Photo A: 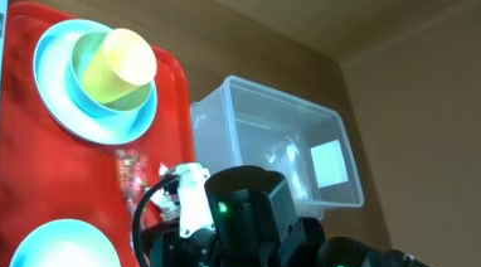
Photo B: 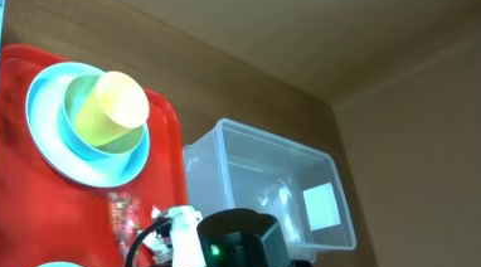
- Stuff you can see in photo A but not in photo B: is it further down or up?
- Down.
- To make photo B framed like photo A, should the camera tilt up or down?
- Down.
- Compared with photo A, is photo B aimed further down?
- No.
